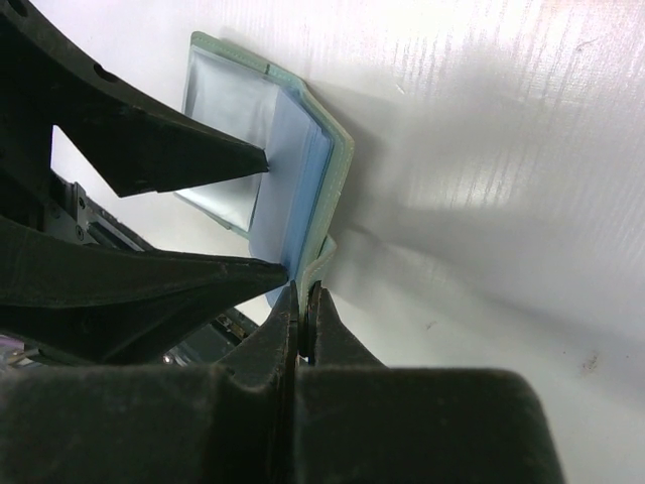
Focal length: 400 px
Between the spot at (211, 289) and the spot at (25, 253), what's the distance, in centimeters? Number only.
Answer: 6.8
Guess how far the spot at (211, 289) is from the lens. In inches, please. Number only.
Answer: 6.2
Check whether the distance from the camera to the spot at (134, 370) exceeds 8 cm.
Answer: no
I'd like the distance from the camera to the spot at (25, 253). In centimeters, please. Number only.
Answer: 9.7
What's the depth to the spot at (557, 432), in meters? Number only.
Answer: 0.153
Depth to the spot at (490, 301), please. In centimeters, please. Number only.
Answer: 15.9
